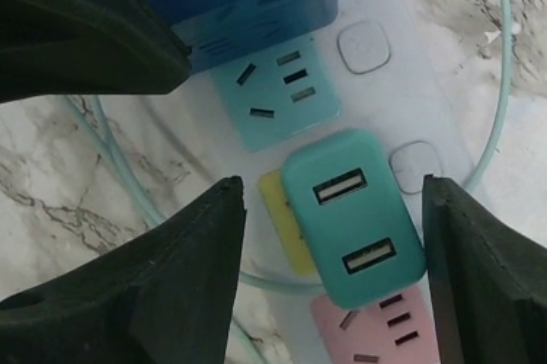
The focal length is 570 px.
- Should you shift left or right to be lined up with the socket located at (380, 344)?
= right
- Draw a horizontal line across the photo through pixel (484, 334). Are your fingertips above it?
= yes
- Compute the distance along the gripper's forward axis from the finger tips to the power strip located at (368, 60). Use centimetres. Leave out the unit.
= 5.3
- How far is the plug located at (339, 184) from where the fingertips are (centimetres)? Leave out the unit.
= 1.4
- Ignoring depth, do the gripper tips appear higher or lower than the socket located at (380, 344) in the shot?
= higher
